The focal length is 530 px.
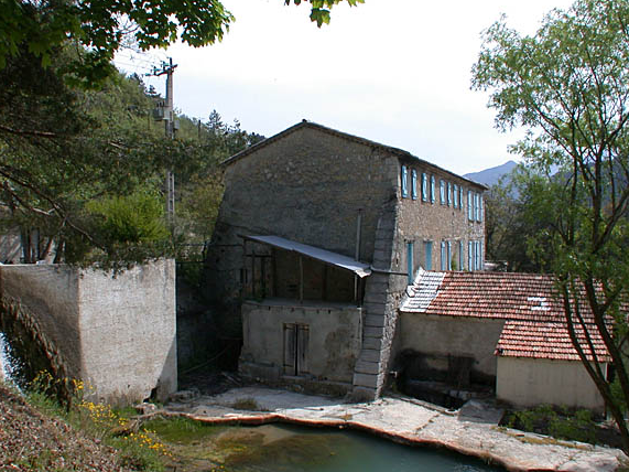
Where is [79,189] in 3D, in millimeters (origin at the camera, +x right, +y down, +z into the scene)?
(-4795, -956, 10564)

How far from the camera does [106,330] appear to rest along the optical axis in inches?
479

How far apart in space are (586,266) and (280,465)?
686cm

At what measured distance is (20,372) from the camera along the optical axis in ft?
31.0

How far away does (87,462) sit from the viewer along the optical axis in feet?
20.1

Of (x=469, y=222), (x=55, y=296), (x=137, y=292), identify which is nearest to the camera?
(x=55, y=296)

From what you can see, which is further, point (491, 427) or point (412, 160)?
point (412, 160)

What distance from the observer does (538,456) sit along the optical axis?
11014 millimetres

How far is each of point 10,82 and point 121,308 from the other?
6.52m

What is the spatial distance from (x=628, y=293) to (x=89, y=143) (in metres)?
8.27

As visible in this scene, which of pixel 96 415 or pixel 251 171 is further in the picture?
pixel 251 171

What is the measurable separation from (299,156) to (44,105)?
1081 centimetres

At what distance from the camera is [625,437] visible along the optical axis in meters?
7.94

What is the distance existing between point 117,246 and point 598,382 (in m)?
9.15

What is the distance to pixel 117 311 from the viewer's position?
40.9ft

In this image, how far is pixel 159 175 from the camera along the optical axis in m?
9.18

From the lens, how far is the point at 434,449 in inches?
453

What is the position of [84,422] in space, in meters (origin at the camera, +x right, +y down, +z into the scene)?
(-3.77, 3.06, 8.41)

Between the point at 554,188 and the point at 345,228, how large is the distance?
9.07 meters

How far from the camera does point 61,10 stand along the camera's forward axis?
561cm

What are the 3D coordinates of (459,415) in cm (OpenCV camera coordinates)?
(366, 452, 1337)

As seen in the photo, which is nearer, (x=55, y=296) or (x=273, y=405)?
(x=55, y=296)

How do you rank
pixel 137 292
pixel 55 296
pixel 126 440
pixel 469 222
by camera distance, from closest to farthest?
pixel 126 440
pixel 55 296
pixel 137 292
pixel 469 222
